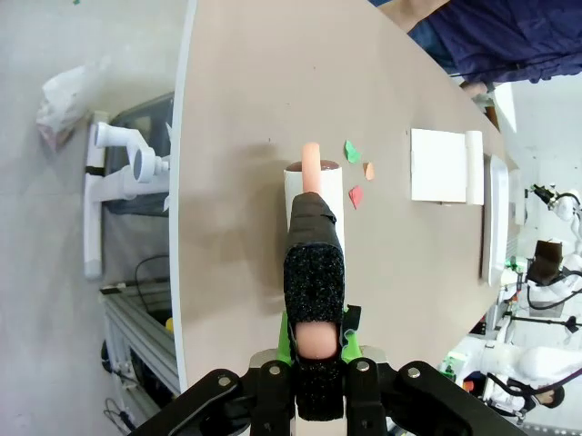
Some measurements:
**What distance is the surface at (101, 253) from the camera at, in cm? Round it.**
91 centimetres.

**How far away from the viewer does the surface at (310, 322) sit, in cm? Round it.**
10 centimetres.

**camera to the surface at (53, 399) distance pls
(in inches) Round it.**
30 inches.

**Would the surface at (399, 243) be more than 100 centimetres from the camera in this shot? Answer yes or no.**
No.

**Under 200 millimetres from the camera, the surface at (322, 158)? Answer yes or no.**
No.

